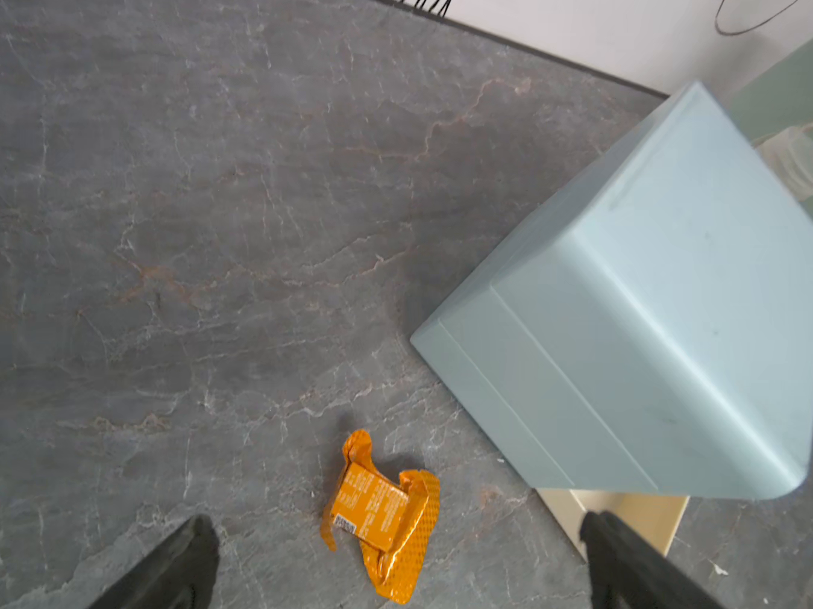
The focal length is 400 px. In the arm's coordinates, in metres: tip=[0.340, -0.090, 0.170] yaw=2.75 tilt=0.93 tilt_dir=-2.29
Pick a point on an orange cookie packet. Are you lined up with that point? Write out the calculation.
Orange cookie packet: pixel (388, 512)
Going straight down, the gripper lands at: (287, 500)
Error right in the image: about 0.056 m
Error up in the image: about -0.006 m
Image right, in the arm's axes = (cos(yaw), sin(yaw)) = (cos(2.75), sin(2.75)) = (-0.924, 0.382)
Image up, in the arm's axes = (-sin(yaw), cos(yaw)) = (-0.382, -0.924)
Move = error right * image right + error up * image up = 0.056 * (-0.924, 0.382) + (-0.006) * (-0.382, -0.924) = (-0.049, 0.027) m
Target = tip + move = (0.340, -0.090) + (-0.049, 0.027) = (0.291, -0.063) m
Distance to move = sqrt((-0.049)^2 + 0.027^2) = 0.056 m
Lined up (within 0.02 m)? 0.056 >= 0.02, so no
